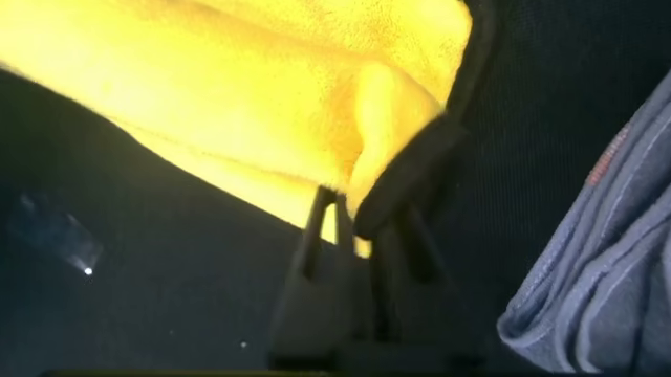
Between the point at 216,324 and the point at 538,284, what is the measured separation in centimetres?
18.0

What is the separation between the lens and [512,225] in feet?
0.571

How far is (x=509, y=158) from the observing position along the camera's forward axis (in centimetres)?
17.0

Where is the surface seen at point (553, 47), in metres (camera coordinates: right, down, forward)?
(0.105, -0.069, 0.161)

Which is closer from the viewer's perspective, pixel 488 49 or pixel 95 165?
pixel 488 49

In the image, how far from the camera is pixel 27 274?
0.213m

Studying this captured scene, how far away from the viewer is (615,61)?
15.8 cm

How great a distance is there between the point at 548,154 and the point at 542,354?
0.097 meters

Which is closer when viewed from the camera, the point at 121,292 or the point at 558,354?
the point at 558,354

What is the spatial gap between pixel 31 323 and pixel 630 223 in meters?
0.340

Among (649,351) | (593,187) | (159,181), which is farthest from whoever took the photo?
(159,181)

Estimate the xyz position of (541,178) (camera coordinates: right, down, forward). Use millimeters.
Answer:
(105, -7, 170)

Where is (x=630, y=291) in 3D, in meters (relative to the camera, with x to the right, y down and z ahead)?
(0.119, 0.040, 0.135)

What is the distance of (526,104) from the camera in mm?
166

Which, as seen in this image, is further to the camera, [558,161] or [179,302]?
[179,302]

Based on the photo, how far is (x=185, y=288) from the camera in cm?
20.2

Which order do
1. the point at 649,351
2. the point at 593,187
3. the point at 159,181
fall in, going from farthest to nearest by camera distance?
the point at 159,181, the point at 593,187, the point at 649,351

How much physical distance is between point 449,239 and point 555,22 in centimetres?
11.6

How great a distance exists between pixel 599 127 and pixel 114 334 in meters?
0.298

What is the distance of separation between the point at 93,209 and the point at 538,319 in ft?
0.806

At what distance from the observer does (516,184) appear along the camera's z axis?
171mm

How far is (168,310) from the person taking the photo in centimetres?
20.6

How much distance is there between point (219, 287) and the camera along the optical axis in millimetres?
199
